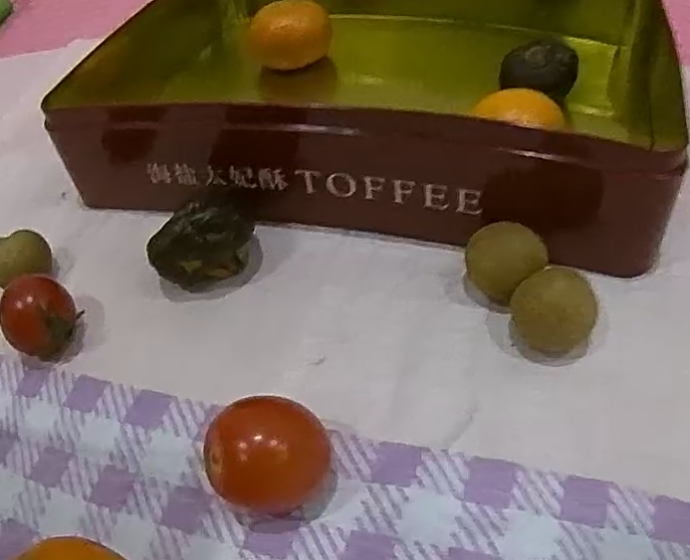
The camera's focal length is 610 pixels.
How far into the scene is the spot at 390,84, counting from the camera?
A. 0.155 metres
B. 0.283 metres

B. 0.283 metres

How far into the scene is the spot at 668,410, counting from the camera?
A. 0.155 metres
B. 0.107 metres
C. 0.050 metres
D. 0.073 metres

A. 0.155 metres

How far into the scene is the spot at 535,468, counting from the camera?
A. 0.068 metres
B. 0.149 metres

B. 0.149 metres

How far into the scene is the spot at 94,323, counting from the camera?
A. 0.205 metres
B. 0.100 metres

A. 0.205 metres

How far into the scene is the spot at 457,519, counting from the camera?
A. 0.143 metres
B. 0.088 metres

A. 0.143 metres

How far into the scene is the spot at 213,117, counting from the camera?
A. 0.196 metres
B. 0.044 metres
C. 0.092 metres

A. 0.196 metres

Estimate how far from the lens the spot at 85,75 is.
A. 0.137 metres
B. 0.244 metres

B. 0.244 metres

